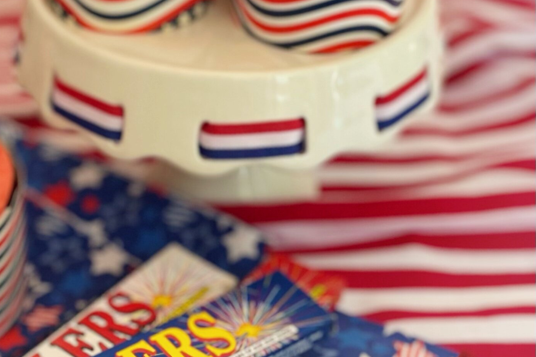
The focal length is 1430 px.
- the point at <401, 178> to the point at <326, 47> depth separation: 8.5 cm.
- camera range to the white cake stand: 48.2 cm.
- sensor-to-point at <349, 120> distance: 49.2 cm.
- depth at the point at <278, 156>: 48.9 cm.
